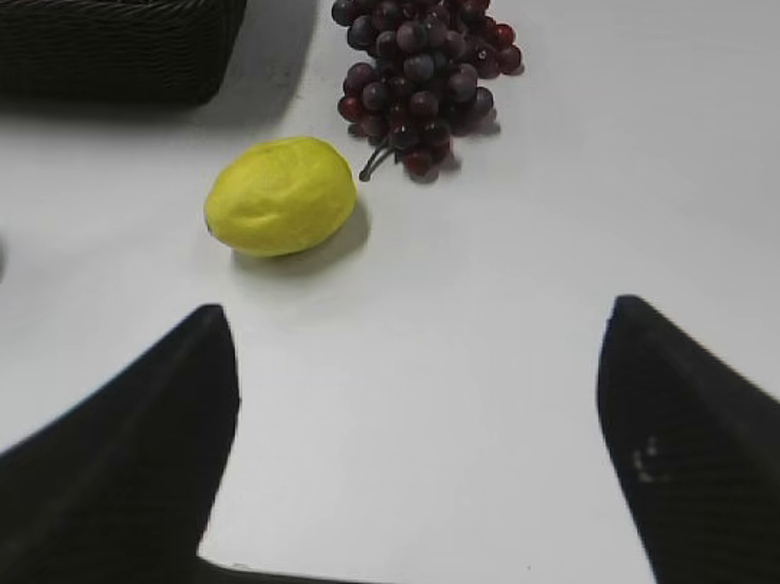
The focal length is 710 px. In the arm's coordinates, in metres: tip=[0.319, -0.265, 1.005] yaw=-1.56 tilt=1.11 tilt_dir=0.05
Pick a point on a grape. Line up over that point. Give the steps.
Grape: pixel (423, 67)
Going straight down, the gripper lands: below the picture
Offset right in the picture ~ -0.005 m
Offset up in the picture ~ 0.272 m
Picture right, in the arm's axes = (cos(yaw), sin(yaw)) = (cos(-1.56), sin(-1.56)) = (0.011, -1.000)
Picture up, in the arm's axes = (-sin(yaw), cos(yaw)) = (1.000, 0.011)
Move = offset right * picture right + offset up * picture up = -0.005 * (0.011, -1.000) + 0.272 * (1.000, 0.011) = (0.272, 0.008) m
Goal = tip + move = (0.319, -0.265) + (0.272, 0.008) = (0.591, -0.257) m
Distance to move = sqrt(0.272**2 + 0.008**2) = 0.272 m
Lined up already (within 0.02 m)? 0.272 >= 0.02, so no
